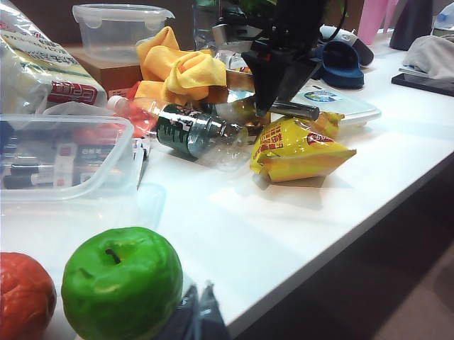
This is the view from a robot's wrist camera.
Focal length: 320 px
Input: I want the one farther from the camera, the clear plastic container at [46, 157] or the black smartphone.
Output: The black smartphone
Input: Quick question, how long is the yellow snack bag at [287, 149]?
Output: About 4.0in
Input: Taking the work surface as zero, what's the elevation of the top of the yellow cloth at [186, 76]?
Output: About 5.4in
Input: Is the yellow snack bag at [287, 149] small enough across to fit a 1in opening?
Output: No
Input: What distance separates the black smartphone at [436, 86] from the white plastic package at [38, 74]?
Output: About 32.8in
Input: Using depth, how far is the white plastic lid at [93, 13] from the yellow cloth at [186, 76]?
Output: About 7.8in
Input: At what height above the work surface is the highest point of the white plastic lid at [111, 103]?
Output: About 2.8in
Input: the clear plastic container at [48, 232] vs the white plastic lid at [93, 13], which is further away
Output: The white plastic lid
